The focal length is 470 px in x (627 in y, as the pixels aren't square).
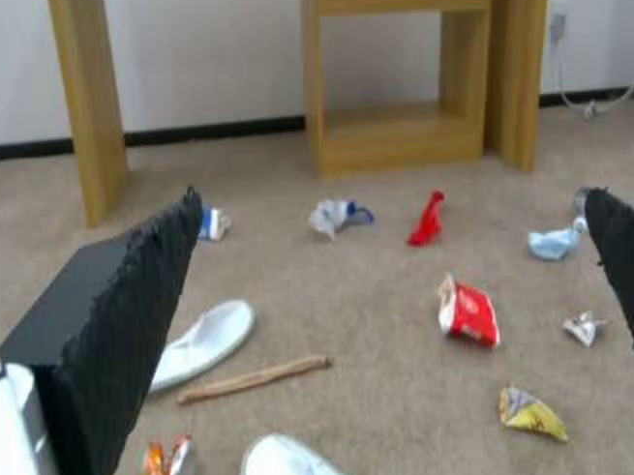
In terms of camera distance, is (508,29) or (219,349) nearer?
(219,349)

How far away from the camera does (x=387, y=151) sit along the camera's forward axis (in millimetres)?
1531

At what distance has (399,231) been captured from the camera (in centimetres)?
120.0

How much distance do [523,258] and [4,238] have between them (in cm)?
134.8

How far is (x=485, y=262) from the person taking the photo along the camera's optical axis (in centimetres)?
105.6

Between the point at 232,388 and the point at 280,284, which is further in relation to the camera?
the point at 280,284

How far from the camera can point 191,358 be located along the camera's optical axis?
0.833m

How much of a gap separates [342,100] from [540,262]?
3.599ft

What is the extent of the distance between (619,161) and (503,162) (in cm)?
40.3

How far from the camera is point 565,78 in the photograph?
205.0 centimetres

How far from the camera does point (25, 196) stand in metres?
1.532

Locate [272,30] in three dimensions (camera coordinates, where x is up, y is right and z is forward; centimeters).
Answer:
(62.0, -17.4, 183.5)

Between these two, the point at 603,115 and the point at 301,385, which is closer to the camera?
the point at 301,385

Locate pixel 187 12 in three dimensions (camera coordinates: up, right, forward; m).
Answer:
(0.647, -0.491, 1.779)

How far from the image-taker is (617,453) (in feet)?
2.088

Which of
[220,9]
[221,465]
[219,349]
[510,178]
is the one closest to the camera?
[221,465]

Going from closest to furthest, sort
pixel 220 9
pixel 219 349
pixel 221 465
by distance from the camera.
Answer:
pixel 221 465
pixel 219 349
pixel 220 9

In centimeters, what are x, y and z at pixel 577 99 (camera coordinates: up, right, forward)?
(49.9, 125.3, 209.0)

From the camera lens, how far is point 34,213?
1.422m

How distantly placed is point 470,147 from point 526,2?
15.47 inches

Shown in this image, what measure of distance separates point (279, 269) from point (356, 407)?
0.405 meters

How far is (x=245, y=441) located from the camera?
0.715 m

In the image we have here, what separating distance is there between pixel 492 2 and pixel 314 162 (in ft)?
2.482
